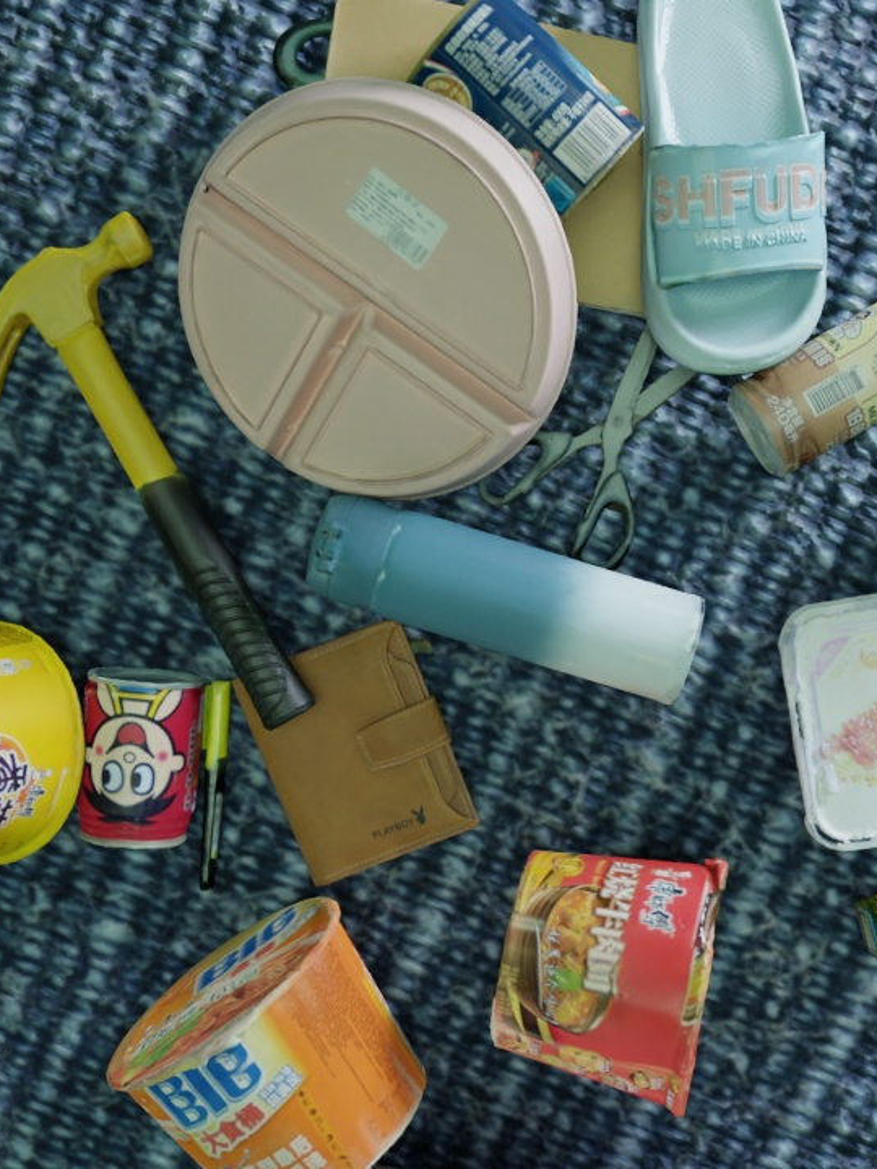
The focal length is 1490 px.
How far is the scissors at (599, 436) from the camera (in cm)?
84.6
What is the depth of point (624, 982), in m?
0.758
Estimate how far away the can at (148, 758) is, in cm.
84.0
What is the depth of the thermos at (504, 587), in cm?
83.0
